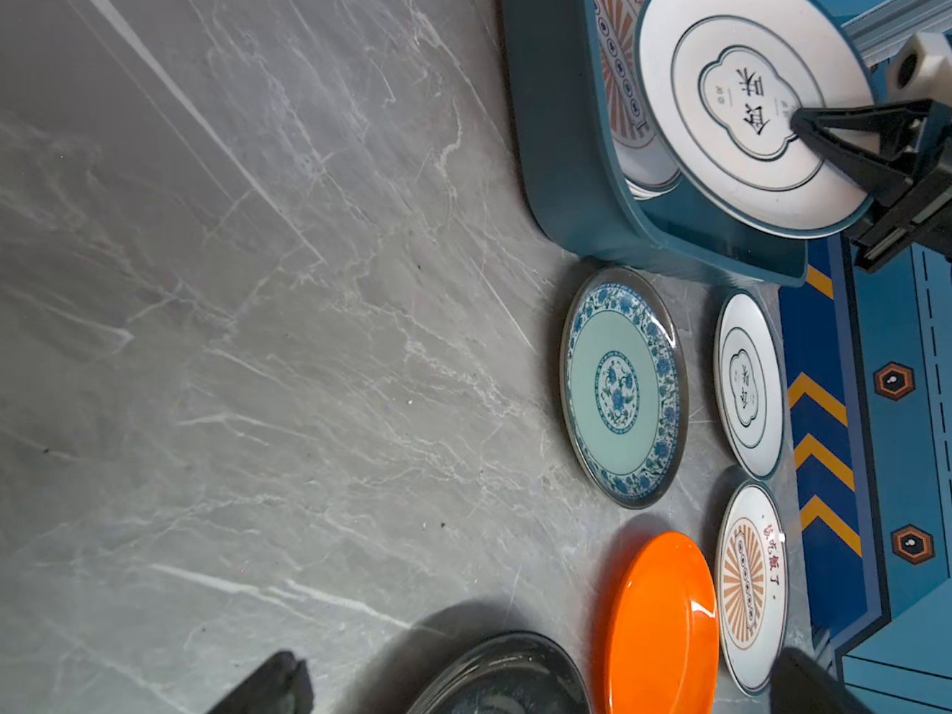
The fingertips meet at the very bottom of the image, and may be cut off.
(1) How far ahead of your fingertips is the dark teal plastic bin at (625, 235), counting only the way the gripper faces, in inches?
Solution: 8.1 inches.
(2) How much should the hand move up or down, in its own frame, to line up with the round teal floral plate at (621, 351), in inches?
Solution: Down by 1.5 inches.
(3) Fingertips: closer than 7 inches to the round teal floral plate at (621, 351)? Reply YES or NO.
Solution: NO.
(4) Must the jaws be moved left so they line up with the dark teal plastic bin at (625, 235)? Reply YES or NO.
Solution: NO.
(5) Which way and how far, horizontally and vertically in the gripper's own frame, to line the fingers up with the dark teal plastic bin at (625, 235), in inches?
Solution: Right by 2.0 inches / up by 1.8 inches.
